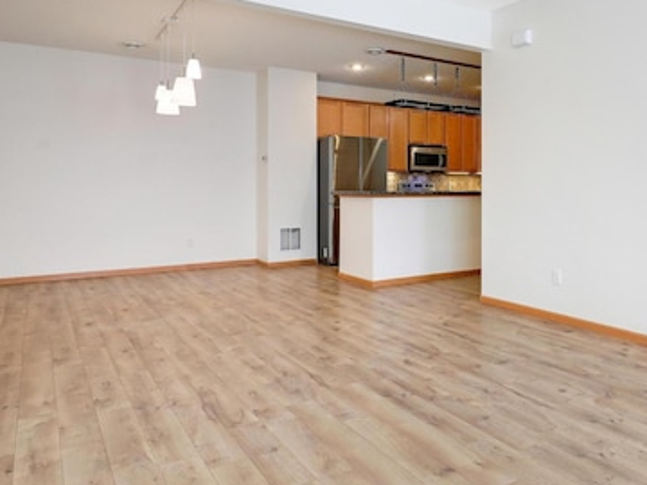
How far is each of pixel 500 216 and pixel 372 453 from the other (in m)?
3.01

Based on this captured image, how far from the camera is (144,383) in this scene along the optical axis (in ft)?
10.6

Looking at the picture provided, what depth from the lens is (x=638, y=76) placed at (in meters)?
3.40

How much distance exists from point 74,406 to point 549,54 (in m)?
4.06

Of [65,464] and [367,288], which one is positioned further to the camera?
[367,288]

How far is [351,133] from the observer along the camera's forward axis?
8020mm

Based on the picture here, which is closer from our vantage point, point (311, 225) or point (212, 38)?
point (212, 38)

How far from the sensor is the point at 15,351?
396 cm

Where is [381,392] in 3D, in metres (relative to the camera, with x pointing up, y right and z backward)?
(-0.81, 0.33, -2.92)

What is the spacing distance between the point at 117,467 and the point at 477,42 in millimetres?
4148

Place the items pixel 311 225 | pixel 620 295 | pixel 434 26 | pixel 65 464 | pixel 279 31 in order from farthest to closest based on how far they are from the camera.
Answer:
1. pixel 311 225
2. pixel 279 31
3. pixel 434 26
4. pixel 620 295
5. pixel 65 464

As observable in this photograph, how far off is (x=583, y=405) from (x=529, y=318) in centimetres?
178

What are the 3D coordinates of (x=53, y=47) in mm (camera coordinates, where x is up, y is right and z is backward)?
(2267, -3062, -6426)

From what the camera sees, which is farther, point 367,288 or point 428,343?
point 367,288

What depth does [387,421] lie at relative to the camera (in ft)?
8.44

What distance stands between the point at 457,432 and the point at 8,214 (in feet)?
19.3

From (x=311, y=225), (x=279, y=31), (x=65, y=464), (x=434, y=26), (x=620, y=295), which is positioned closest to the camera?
(x=65, y=464)

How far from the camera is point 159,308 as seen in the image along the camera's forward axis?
5124mm

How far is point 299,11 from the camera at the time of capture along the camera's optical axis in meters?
3.78

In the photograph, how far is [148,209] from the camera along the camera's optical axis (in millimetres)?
7130

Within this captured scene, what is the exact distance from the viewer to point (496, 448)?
88.7 inches

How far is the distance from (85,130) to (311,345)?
4505 mm

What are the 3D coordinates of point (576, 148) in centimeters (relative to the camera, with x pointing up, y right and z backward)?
(74, 200, -390)
